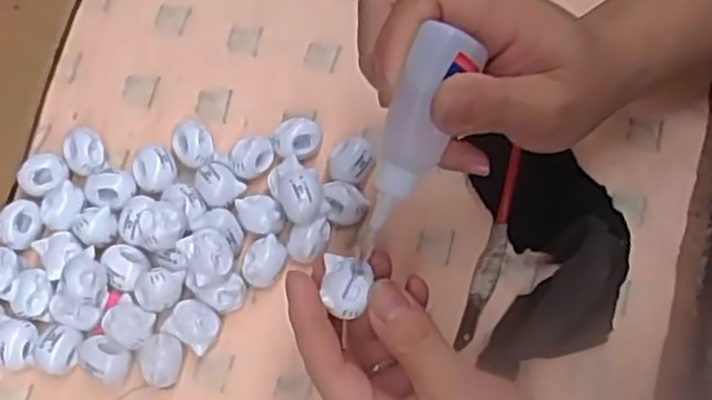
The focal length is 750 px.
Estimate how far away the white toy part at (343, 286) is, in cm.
29.8
